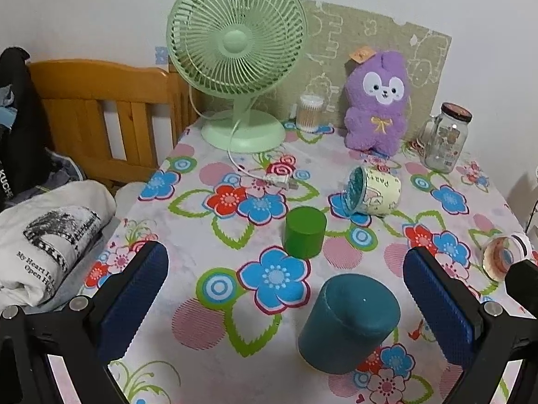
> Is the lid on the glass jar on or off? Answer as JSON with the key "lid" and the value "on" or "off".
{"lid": "on"}
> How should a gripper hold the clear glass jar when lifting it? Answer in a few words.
Gently but firmly around its body.
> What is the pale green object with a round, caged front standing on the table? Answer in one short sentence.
It is an electric fan.
> Tell me which of the green cup @ [305, 232] and the bed @ [89, 75] is more distant from the lens.
The bed
> How far is the pale printed cup @ [373, 194] from the teal cup @ [348, 325]?
Roughly 0.242 m
> Say which is more distant from the camera: the pale printed cup @ [373, 194] or the purple plush @ [376, 101].
The purple plush
